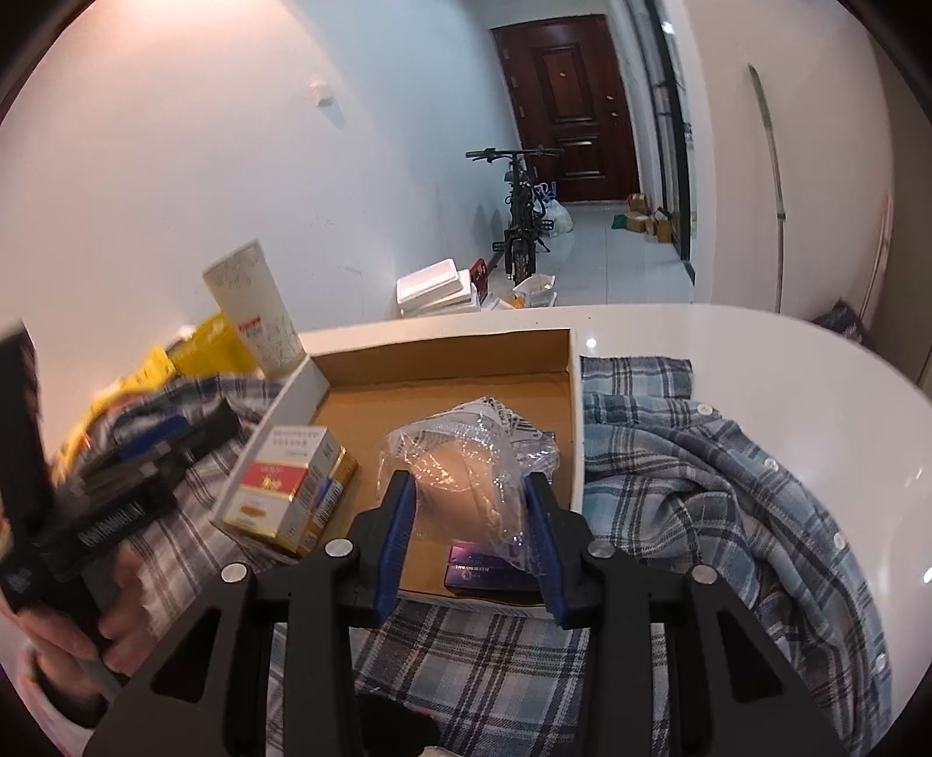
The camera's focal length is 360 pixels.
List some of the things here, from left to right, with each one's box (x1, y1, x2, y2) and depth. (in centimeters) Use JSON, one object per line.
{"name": "yellow plastic bag", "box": [169, 313, 257, 378], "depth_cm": 38.2}
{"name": "white cylindrical container", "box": [203, 241, 306, 377], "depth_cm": 33.7}
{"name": "open cardboard box", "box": [211, 329, 584, 617], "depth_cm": 31.4}
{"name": "white box", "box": [224, 425, 340, 554], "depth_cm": 19.3}
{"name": "purple box", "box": [444, 543, 539, 593], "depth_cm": 15.5}
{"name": "black bicycle", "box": [466, 146, 563, 284], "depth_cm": 218.6}
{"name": "white plastic bag", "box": [545, 199, 573, 237], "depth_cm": 256.6}

